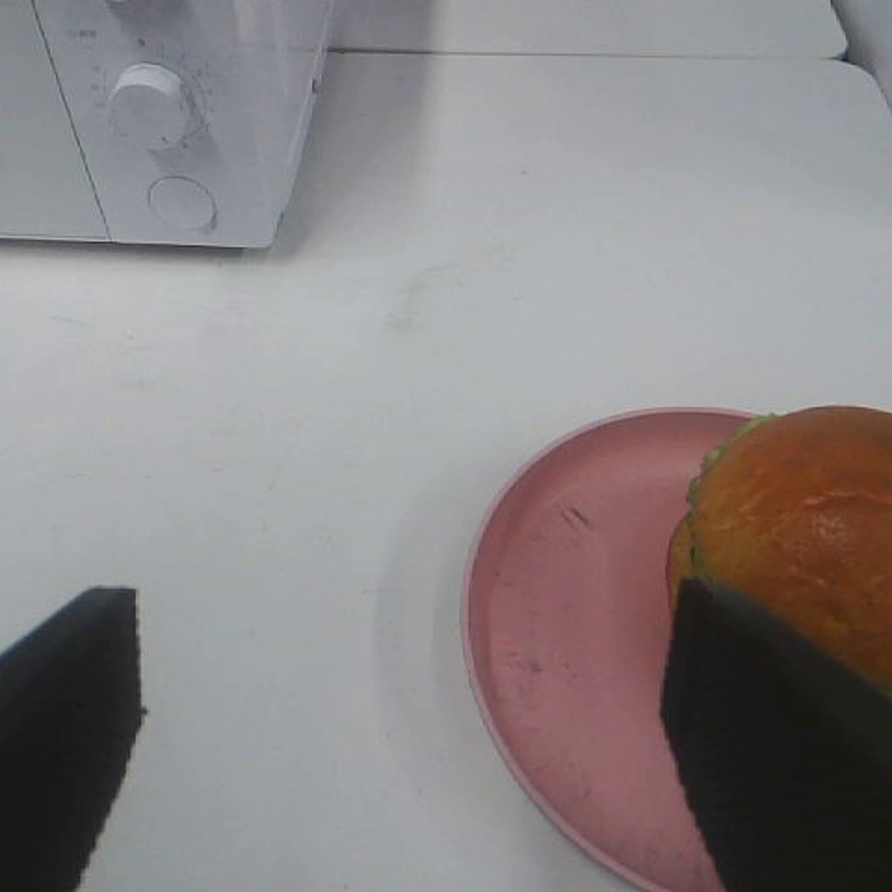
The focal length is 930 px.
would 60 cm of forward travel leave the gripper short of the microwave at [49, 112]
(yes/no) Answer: no
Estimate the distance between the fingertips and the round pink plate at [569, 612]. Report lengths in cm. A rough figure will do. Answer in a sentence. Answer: The round pink plate at [569, 612] is located 28 cm from the end effector's fingertips.
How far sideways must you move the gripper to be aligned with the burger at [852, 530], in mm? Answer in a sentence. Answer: Measured sideways from the fingers, the position of the burger at [852, 530] is 144 mm to the right.
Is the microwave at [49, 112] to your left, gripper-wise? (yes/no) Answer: yes
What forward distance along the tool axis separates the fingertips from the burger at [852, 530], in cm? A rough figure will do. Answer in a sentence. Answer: Ignoring sideways offset, the burger at [852, 530] is ahead of the fingertips along the tool axis by 16 cm.
